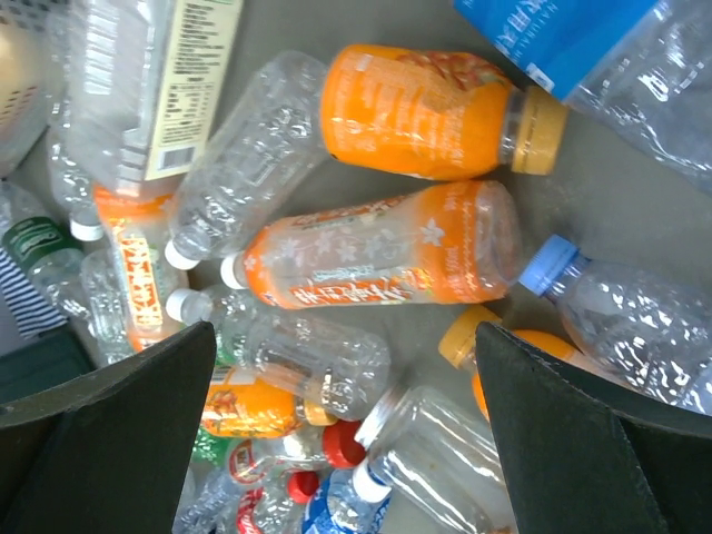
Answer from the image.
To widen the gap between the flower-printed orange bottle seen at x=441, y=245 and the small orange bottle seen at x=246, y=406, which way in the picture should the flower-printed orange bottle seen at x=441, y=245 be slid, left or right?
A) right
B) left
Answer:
A
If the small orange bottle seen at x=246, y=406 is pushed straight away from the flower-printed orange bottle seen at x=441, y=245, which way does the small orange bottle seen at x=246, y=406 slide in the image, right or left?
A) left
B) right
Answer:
A
